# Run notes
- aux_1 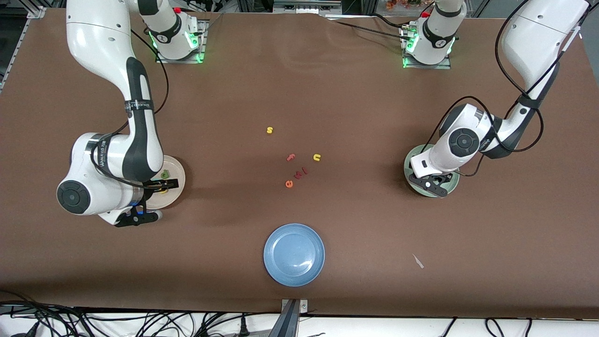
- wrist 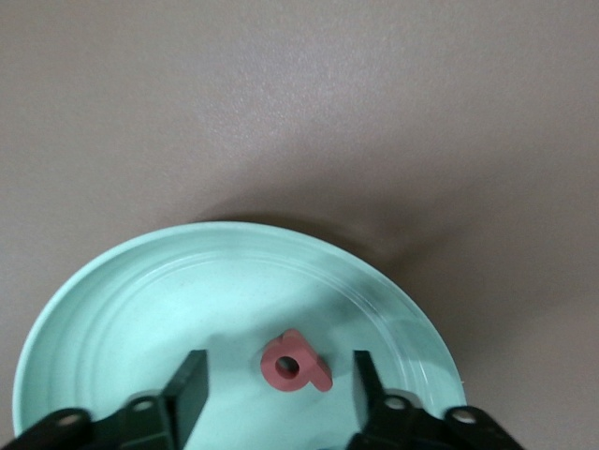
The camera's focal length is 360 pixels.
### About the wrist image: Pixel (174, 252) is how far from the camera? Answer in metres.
about 0.153 metres

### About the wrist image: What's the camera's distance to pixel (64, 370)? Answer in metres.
about 0.167 metres

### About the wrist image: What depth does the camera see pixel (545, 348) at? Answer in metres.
about 0.168 metres

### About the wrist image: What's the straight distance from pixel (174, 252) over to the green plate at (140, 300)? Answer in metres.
about 0.033 metres

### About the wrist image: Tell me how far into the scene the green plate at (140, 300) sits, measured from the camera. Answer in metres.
about 0.166 metres

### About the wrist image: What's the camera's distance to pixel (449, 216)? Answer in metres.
about 0.158 metres

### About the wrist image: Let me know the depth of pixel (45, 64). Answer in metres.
about 0.153 metres

